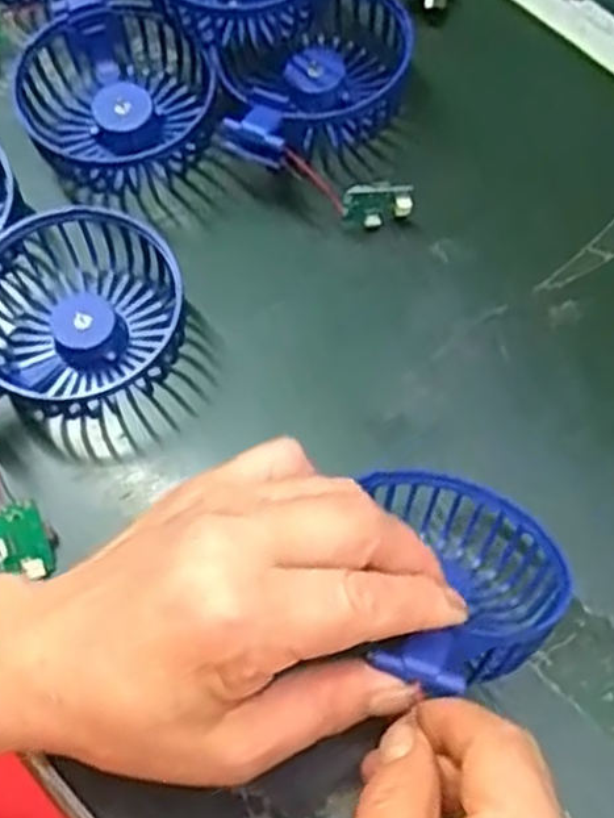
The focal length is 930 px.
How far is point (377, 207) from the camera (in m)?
0.41
